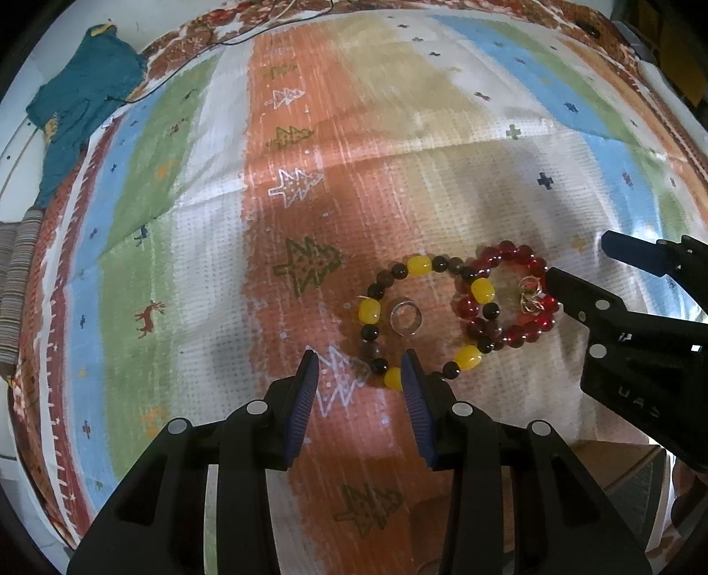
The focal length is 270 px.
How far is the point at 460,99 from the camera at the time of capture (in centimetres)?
19.5

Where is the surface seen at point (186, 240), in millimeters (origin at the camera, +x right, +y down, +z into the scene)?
(-131, -39, 174)

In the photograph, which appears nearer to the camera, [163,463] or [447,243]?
[163,463]

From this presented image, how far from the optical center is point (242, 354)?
5.71 inches

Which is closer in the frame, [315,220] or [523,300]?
[523,300]

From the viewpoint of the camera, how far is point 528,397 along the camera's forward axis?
0.425 ft

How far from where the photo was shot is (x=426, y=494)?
0.120 m

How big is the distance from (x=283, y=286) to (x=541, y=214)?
184 millimetres

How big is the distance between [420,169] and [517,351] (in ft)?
0.449

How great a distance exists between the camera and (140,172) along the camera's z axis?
0.215m

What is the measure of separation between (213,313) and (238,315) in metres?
0.021

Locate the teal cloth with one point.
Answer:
[84, 97]

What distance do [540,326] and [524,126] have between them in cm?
18.1

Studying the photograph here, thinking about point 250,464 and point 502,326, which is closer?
point 250,464

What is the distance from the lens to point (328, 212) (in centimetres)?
17.1

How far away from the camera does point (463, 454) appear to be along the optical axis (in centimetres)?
5.8

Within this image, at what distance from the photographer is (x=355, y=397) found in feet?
0.449

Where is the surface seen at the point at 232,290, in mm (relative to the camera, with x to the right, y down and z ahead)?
(-80, -1, 159)
